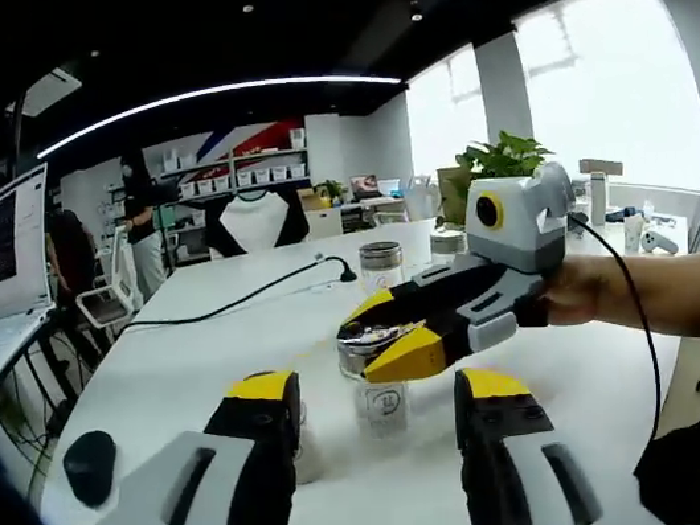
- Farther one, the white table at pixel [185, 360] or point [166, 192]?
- point [166, 192]
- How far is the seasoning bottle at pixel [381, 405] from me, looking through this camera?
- 6.7 inches
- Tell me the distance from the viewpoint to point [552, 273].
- 6.6 inches
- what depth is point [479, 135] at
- 109.6 inches
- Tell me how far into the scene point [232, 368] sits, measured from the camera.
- 13.1 inches
